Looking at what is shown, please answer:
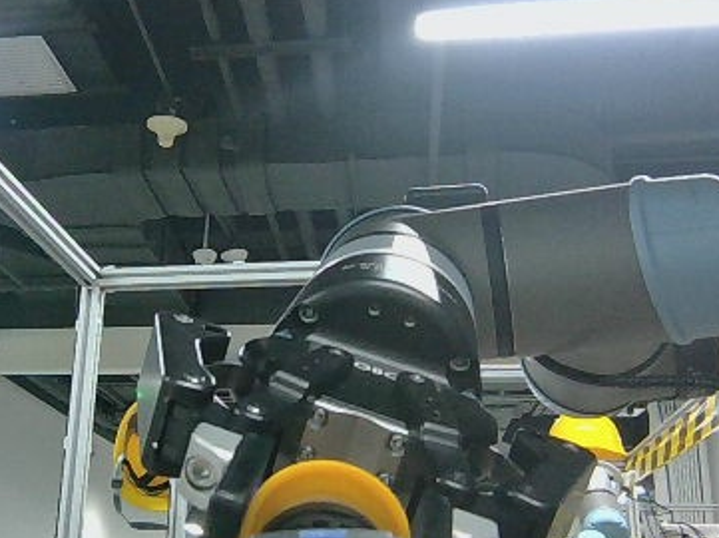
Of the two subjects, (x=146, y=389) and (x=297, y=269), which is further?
(x=297, y=269)

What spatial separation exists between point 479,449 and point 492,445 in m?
0.012

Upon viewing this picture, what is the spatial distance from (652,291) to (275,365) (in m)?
0.220

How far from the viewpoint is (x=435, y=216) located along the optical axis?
44.3cm

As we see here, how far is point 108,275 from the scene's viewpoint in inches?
51.57

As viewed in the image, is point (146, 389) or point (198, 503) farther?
point (146, 389)

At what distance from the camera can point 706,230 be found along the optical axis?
16.60 inches

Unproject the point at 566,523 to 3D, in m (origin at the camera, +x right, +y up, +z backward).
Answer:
(0.053, -0.066, -0.243)

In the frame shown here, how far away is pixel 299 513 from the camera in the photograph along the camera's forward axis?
0.606 ft

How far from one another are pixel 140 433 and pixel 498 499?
90 mm

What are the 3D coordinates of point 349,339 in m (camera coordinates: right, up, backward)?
(-0.003, -0.023, -0.298)

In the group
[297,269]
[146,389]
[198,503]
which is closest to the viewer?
[198,503]

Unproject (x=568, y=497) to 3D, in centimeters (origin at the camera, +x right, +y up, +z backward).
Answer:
(5.1, -5.6, -23.1)

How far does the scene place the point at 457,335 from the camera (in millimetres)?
300

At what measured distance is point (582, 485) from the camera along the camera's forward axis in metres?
0.246

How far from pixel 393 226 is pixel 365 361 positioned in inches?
5.96

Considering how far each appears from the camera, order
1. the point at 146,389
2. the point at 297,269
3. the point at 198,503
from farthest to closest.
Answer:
the point at 297,269, the point at 146,389, the point at 198,503

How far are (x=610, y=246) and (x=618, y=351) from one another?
0.051 metres

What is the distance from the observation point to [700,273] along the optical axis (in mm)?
419

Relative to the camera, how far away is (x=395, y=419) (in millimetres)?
254

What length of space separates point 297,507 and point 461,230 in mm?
266

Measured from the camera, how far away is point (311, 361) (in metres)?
0.264
